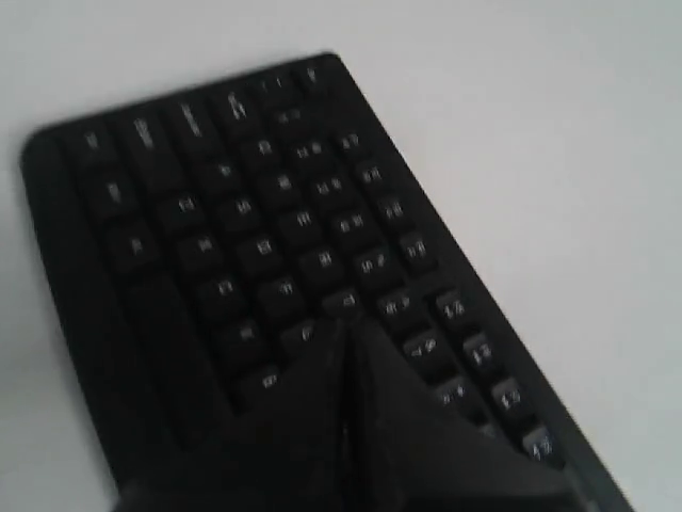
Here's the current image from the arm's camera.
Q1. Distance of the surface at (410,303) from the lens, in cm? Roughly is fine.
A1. about 20 cm

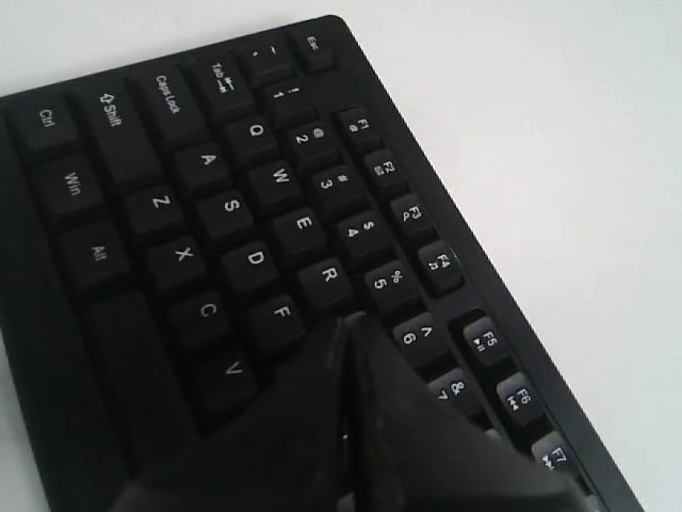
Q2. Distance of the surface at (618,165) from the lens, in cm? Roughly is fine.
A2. about 24 cm

